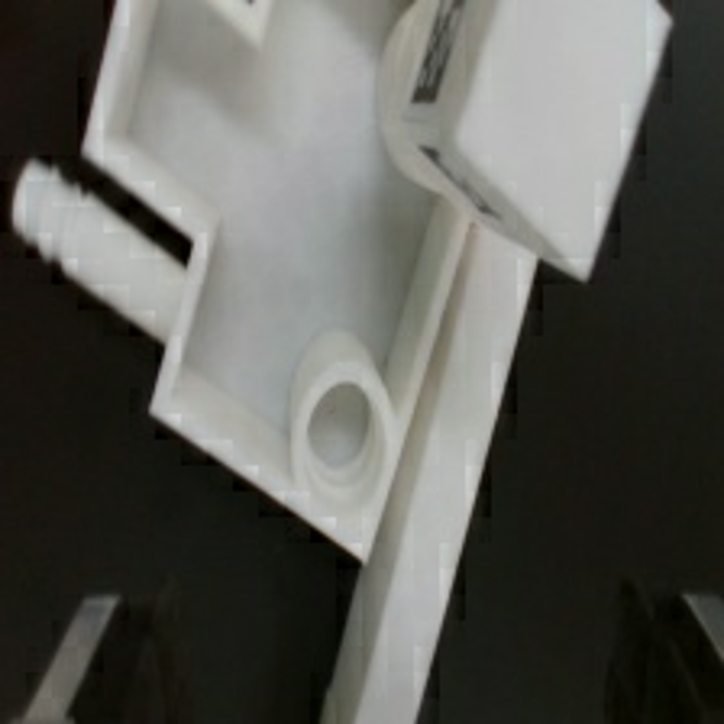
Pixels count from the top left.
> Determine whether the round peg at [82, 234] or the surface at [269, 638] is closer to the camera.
The round peg at [82, 234].
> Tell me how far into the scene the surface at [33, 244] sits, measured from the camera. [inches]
About 6 inches.
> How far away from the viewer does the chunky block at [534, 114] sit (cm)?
About 9 centimetres.
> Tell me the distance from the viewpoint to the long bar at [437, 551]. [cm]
About 17 centimetres.
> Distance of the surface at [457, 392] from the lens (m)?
About 0.16 metres.
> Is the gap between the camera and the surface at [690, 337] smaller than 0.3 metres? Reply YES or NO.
YES.
